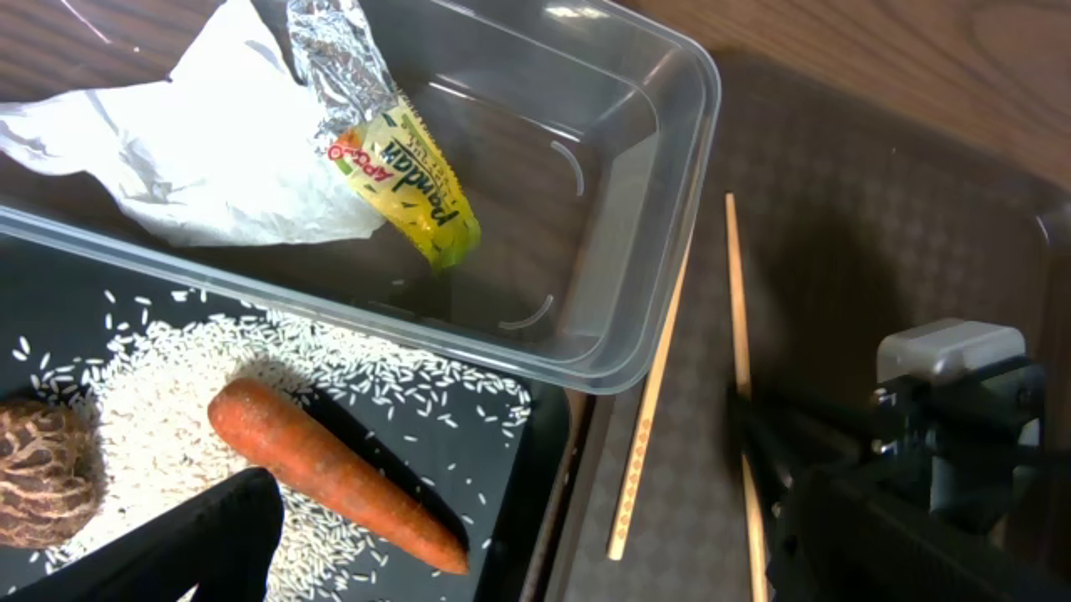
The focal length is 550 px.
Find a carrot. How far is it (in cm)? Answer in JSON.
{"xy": [280, 440], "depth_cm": 22.1}
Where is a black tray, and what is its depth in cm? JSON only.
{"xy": [54, 283], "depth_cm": 22.9}
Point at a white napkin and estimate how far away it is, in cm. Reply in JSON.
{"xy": [191, 142], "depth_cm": 23.2}
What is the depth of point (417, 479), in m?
0.259
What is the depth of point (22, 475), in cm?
20.3
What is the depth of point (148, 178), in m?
0.226
